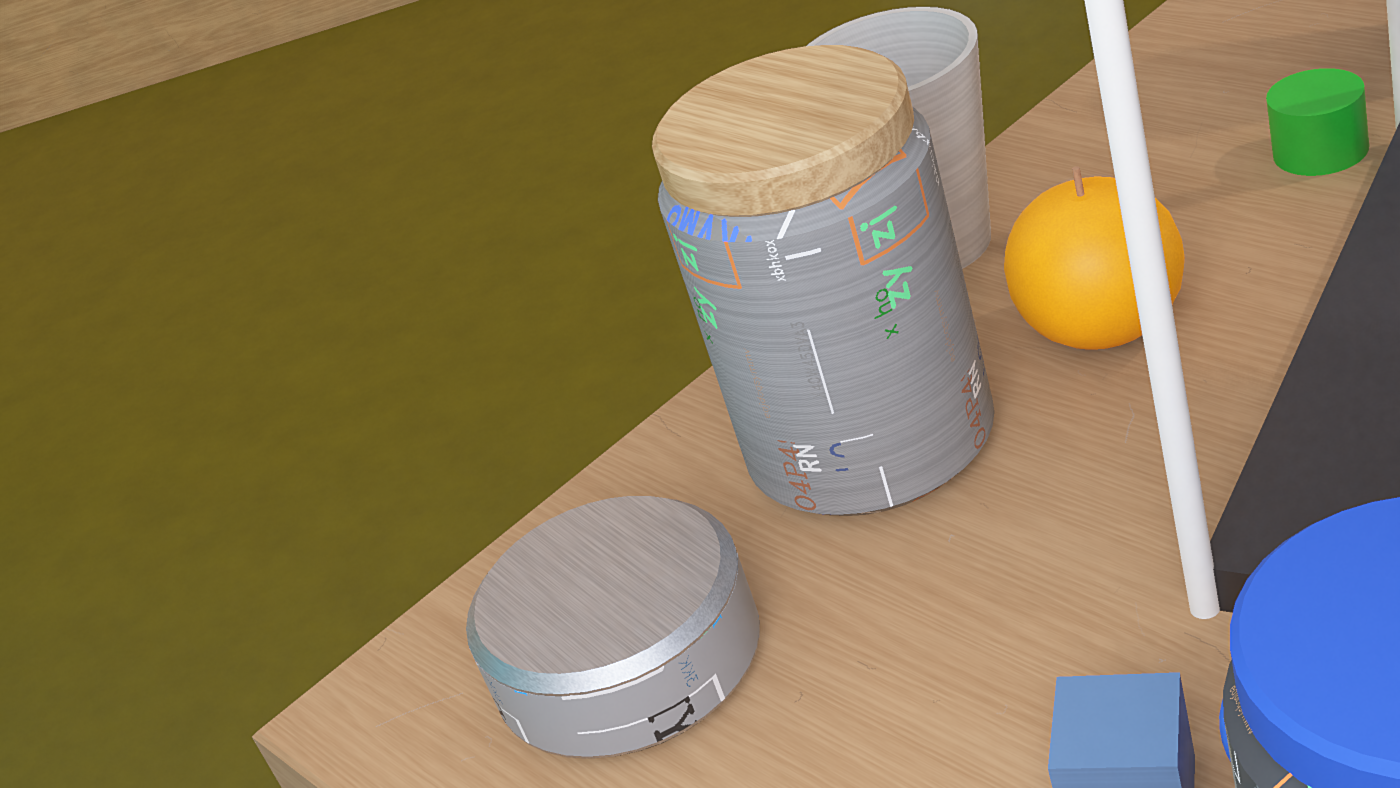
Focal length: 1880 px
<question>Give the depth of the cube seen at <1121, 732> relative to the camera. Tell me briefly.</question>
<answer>46 cm or so.</answer>
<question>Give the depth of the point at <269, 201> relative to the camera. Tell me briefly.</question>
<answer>263 cm or so.</answer>
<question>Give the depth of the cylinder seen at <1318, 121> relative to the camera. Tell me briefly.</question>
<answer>68 cm or so.</answer>
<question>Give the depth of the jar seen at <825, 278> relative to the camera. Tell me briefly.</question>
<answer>55 cm or so.</answer>
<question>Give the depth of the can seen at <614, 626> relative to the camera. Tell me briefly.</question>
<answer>54 cm or so.</answer>
